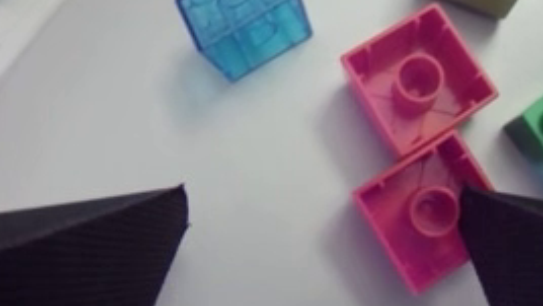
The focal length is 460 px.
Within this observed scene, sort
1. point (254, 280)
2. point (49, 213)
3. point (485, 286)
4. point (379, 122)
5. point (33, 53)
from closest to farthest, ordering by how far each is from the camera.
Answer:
point (49, 213), point (485, 286), point (379, 122), point (254, 280), point (33, 53)

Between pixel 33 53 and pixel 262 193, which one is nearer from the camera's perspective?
pixel 262 193

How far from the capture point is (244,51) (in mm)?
133

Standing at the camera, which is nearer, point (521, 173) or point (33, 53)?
point (521, 173)

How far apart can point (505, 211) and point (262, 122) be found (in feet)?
0.273

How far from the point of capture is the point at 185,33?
15.5 cm

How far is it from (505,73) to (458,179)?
4.0 cm

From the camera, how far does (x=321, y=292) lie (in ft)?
0.447

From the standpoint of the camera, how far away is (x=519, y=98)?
129mm

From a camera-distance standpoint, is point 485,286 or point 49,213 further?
point 485,286

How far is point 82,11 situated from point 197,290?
0.373ft

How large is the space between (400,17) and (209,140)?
0.243 ft

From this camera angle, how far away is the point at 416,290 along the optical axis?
11.9 centimetres

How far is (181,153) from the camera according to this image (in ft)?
0.492

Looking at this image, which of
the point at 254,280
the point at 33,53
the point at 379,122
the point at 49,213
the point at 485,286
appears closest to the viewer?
the point at 49,213

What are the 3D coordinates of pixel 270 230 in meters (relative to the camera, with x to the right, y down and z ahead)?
(-0.001, 0.024, 0.141)

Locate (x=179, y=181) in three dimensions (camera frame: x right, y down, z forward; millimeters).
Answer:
(-30, 10, 149)

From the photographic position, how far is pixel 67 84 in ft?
0.535

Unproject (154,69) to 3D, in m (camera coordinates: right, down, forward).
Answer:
(-0.041, -0.028, 0.156)

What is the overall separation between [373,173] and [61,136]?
0.113 m

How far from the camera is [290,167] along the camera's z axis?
5.60 inches

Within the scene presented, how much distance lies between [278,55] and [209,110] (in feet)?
0.095

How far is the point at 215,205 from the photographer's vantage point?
0.146 metres
